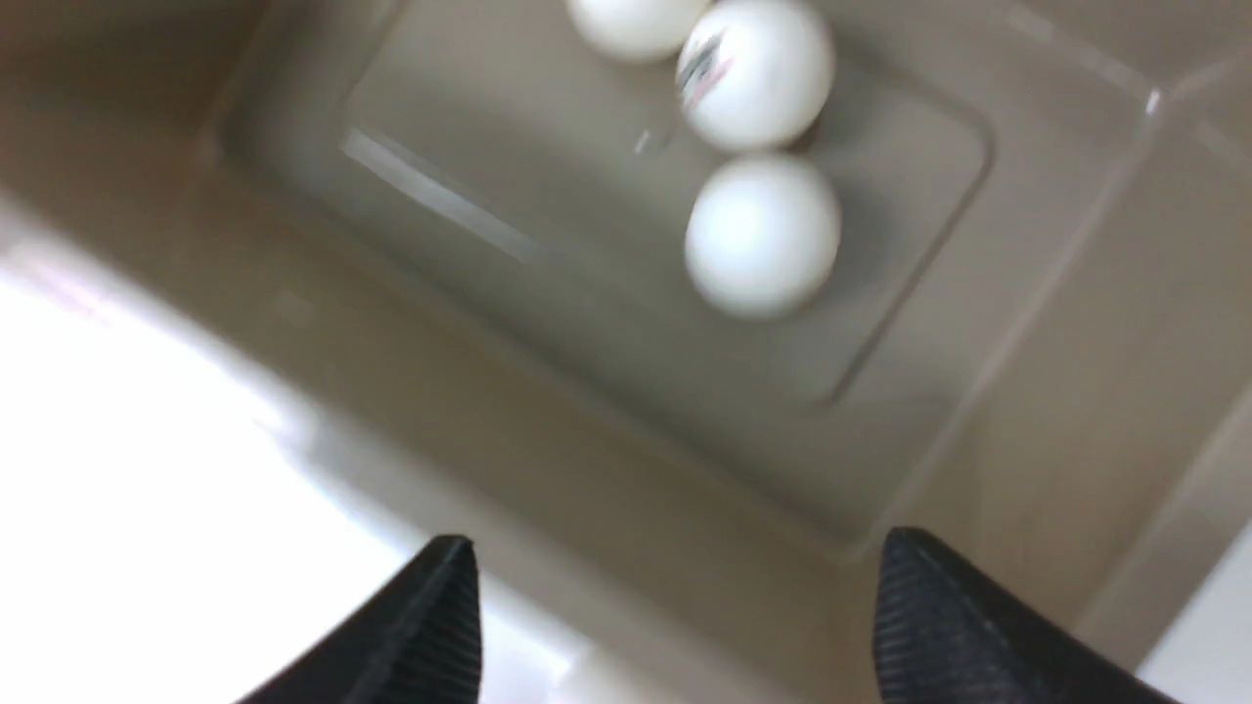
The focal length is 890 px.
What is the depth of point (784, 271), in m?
0.23
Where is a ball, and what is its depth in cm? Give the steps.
Location: (758, 50)
Edges: (678, 75), (834, 75)
Size in pixels = 834 - 678 = 156 px
Actual size ≈ 4.1 cm
Depth = focal length · actual size / size in pixels = 890 · 4.1 / 156 = 23.4 cm
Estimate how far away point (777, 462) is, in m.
0.26
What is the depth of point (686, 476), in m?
0.26
